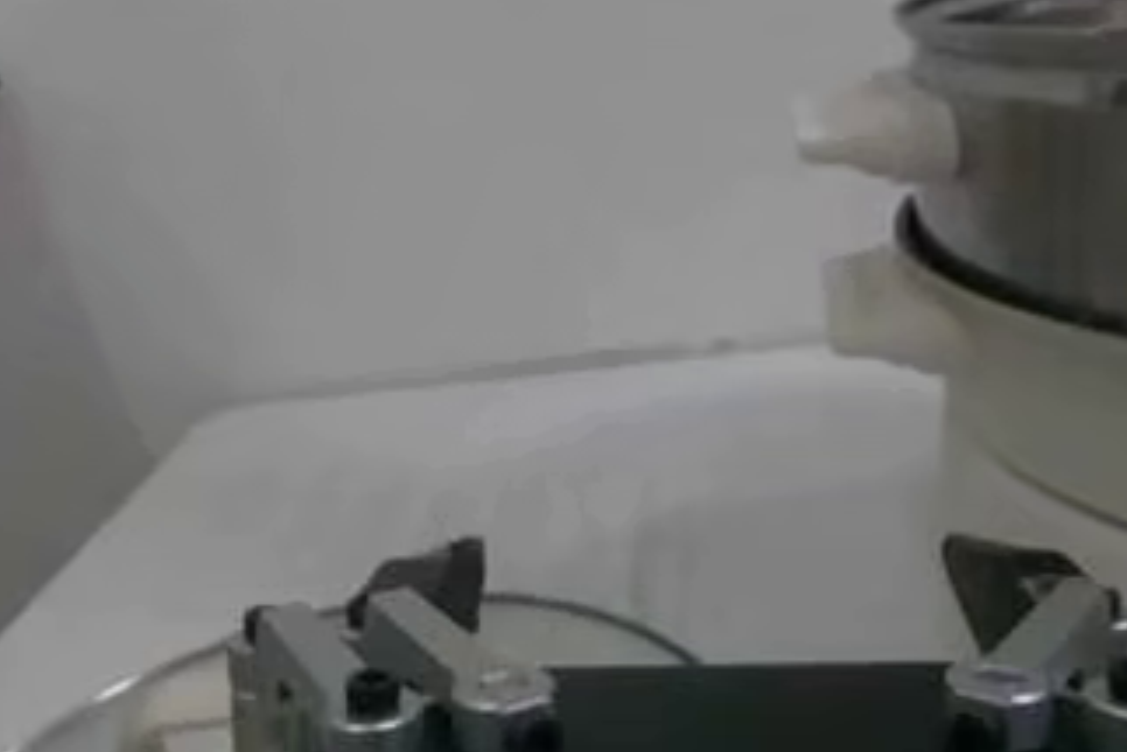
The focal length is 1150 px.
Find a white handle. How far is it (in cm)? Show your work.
Location: (876, 127)
Endpoints: (796, 125), (953, 125)
Apparent size = 953 - 796 = 157 px
Real size ≈ 4.5 cm
Depth = focal length * real size / apparent size = 1150 * 4.5 / 157 = 33.0 cm
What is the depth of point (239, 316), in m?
0.704
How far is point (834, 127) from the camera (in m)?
0.332
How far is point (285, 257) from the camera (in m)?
0.692
